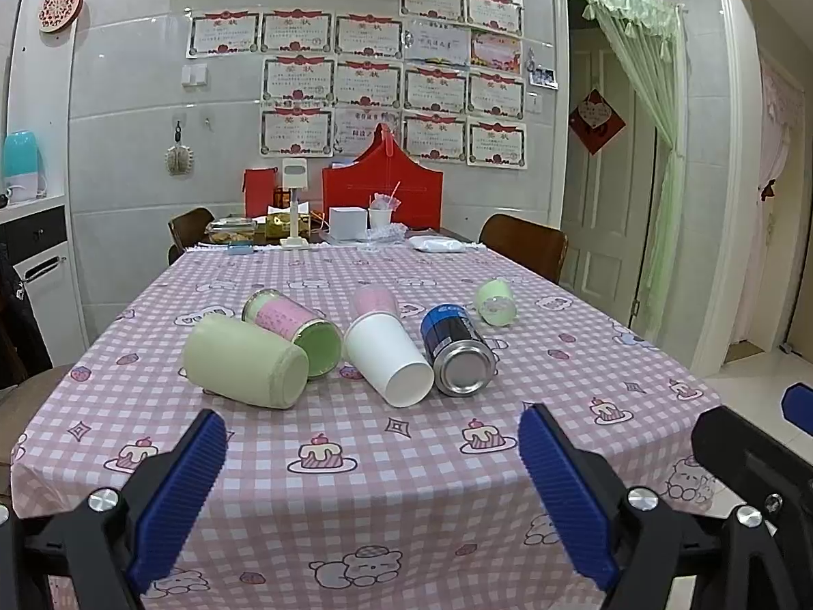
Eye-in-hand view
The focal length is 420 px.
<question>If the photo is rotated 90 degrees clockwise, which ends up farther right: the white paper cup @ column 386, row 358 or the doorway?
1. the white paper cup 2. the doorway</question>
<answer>2</answer>
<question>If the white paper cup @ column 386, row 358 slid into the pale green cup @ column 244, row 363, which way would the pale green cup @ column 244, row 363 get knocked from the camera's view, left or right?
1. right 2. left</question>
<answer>2</answer>
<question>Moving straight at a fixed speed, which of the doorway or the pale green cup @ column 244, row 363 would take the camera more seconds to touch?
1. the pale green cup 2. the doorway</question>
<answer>2</answer>
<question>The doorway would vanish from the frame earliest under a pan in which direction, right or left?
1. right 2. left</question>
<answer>2</answer>
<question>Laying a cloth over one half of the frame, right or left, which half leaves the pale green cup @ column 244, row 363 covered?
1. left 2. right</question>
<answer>1</answer>
